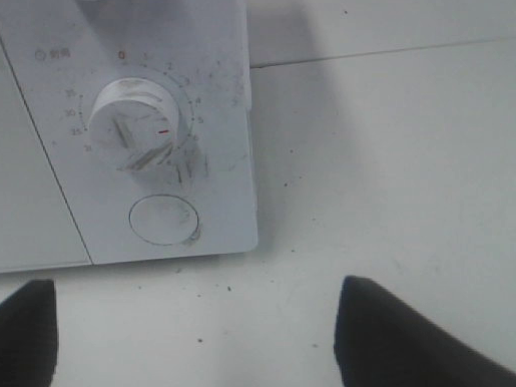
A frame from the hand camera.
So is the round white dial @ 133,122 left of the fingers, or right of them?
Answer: left
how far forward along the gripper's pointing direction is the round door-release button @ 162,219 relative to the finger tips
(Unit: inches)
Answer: about 5.2 inches
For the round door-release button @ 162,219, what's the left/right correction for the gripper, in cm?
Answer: left 1.4 centimeters
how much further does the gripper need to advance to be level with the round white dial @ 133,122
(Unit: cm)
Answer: about 9.4 centimeters
